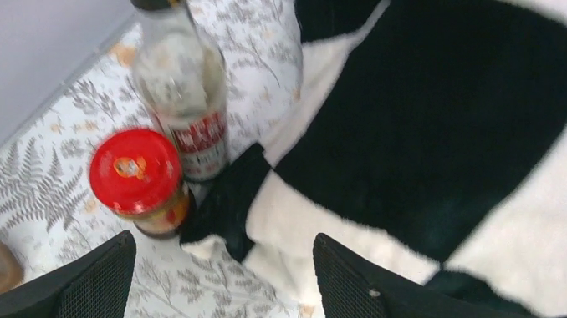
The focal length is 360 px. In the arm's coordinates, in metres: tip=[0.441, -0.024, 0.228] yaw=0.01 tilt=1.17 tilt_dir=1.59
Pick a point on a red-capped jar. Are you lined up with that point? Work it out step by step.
Red-capped jar: at (139, 187)
Where the gripper would land if lowered vertically: (230, 278)
Error right in the picture ≈ -0.062 m
Error up in the picture ≈ 0.053 m
Picture right, in the arm's axes = (cos(yaw), sin(yaw)) = (cos(0.01), sin(0.01)) = (1.000, 0.010)
Picture up, in the arm's axes = (-sin(yaw), cos(yaw)) = (-0.010, 1.000)
Move = error right * picture right + error up * picture up = -0.062 * (1.000, 0.010) + 0.053 * (-0.010, 1.000) = (-0.063, 0.052) m
Target = tip + move = (0.441, -0.024) + (-0.063, 0.052) = (0.378, 0.028) m
Distance to move = sqrt((-0.063)^2 + 0.052^2) = 0.082 m
Lined up (within 0.02 m)? 0.082 >= 0.02, so no
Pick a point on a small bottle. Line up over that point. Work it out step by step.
Small bottle: at (178, 66)
Where the gripper would land if lowered vertically: (230, 278)
Error right in the picture ≈ -0.031 m
Error up in the picture ≈ 0.113 m
Picture right, in the arm's axes = (cos(yaw), sin(yaw)) = (cos(0.01), sin(0.01)) = (1.000, 0.010)
Picture up, in the arm's axes = (-sin(yaw), cos(yaw)) = (-0.010, 1.000)
Move = error right * picture right + error up * picture up = -0.031 * (1.000, 0.010) + 0.113 * (-0.010, 1.000) = (-0.032, 0.113) m
Target = tip + move = (0.441, -0.024) + (-0.032, 0.113) = (0.409, 0.089) m
Distance to move = sqrt((-0.032)^2 + 0.113^2) = 0.117 m
Lined up already (within 0.02 m)? 0.117 >= 0.02, so no
